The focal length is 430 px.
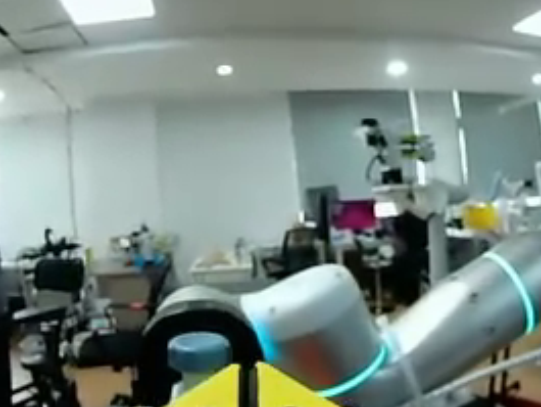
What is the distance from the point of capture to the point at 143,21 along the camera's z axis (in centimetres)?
297.5

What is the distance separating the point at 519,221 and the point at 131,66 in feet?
12.85

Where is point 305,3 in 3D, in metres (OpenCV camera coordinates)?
(0.274, -1.492, 2.996)

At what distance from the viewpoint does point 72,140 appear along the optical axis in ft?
15.12

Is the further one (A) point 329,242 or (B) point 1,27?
(A) point 329,242

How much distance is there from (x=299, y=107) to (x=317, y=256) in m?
1.81

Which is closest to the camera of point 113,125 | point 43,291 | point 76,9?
point 43,291

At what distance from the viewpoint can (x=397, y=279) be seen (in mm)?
4445

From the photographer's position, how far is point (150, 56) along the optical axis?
11.316 ft

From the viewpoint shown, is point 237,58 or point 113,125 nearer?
point 237,58

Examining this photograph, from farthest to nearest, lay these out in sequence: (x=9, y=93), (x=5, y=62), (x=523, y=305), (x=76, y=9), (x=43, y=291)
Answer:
(x=9, y=93) > (x=5, y=62) > (x=76, y=9) > (x=43, y=291) > (x=523, y=305)

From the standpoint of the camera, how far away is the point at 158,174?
4.78 meters

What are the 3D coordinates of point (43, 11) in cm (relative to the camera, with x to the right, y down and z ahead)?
(-152.3, -131.7, 245.3)

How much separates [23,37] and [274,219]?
3315mm

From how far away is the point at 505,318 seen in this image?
37.5 cm

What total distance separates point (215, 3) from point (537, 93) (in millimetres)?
5150

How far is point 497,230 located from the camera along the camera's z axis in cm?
389.2

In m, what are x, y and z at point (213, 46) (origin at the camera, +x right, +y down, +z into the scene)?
(-0.463, -1.307, 3.419)

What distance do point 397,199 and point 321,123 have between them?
10.622ft

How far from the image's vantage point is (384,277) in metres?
4.49

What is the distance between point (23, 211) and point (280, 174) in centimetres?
308.1

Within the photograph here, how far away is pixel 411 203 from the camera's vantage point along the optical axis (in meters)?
2.13
